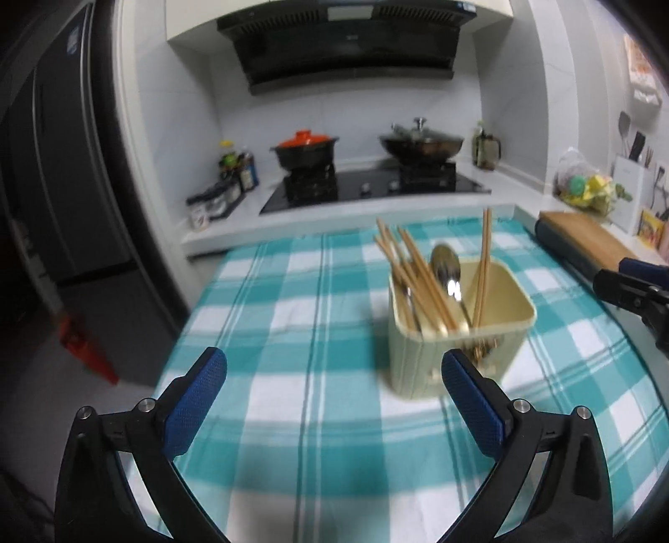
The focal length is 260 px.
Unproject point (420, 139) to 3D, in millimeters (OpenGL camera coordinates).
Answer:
(271, 423, -684)

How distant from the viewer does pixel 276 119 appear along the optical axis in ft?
3.209

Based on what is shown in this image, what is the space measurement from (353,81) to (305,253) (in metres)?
0.848

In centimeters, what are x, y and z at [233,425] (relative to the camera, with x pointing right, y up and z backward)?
(-12.9, -19.4, -27.8)

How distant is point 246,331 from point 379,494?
1.092 feet

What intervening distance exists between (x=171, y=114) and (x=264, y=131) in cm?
48.7

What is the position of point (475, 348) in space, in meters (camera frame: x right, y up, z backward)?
(0.139, -0.071, -0.217)

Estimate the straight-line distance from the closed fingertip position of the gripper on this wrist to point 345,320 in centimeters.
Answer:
29.0

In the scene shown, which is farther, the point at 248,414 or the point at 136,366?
the point at 136,366

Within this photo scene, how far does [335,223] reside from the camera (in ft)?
2.158

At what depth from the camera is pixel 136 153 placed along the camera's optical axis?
46.3 centimetres

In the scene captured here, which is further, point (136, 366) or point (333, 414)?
point (136, 366)

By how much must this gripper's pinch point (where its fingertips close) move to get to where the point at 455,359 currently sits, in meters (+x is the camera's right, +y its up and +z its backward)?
(0.052, 0.000, 0.035)

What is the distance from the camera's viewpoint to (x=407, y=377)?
25.9 centimetres

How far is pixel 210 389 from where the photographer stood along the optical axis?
92mm

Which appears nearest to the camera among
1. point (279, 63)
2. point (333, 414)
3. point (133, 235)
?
point (333, 414)

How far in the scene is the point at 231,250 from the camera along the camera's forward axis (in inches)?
27.12

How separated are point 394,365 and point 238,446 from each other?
21.7 cm

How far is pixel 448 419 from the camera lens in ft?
0.822

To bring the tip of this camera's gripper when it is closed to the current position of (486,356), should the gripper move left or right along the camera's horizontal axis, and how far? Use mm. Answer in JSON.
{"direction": "right", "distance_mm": 161}

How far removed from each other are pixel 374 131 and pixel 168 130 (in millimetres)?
843

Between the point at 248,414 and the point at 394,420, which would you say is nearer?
the point at 394,420

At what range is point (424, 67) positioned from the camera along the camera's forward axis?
2.480ft

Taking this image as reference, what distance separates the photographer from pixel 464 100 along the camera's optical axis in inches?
34.95

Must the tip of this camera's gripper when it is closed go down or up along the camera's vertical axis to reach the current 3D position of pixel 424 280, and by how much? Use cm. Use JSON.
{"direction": "up", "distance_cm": 2.9}

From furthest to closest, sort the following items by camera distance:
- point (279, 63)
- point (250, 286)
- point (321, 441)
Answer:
point (279, 63) → point (250, 286) → point (321, 441)

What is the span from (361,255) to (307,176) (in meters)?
0.436
